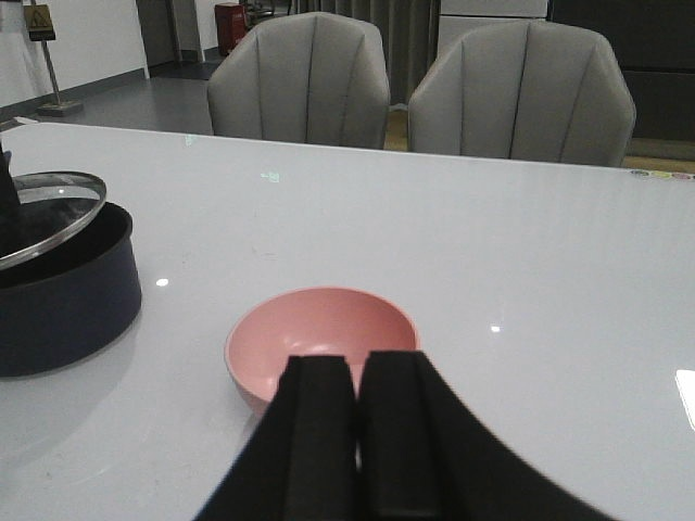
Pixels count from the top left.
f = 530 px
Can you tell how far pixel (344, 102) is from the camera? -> ~134.5 cm
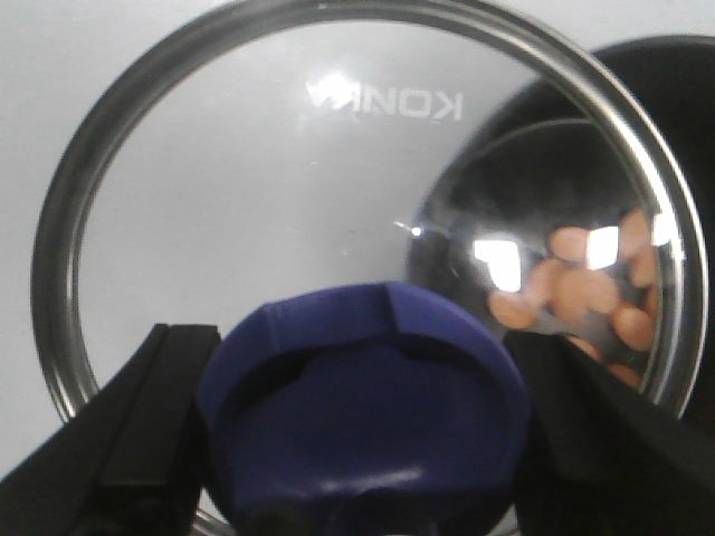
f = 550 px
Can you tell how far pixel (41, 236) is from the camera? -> ~14.0 cm
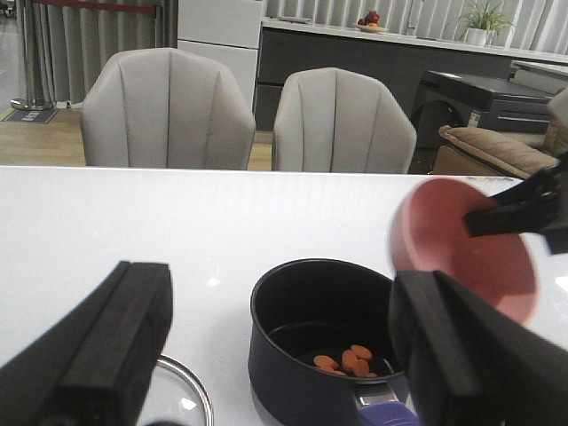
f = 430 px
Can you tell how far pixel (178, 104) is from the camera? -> ~131.1 cm
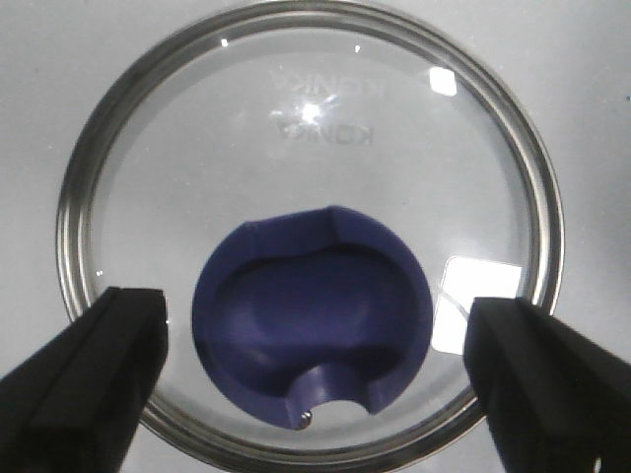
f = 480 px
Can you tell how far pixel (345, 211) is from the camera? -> ~11.9 cm
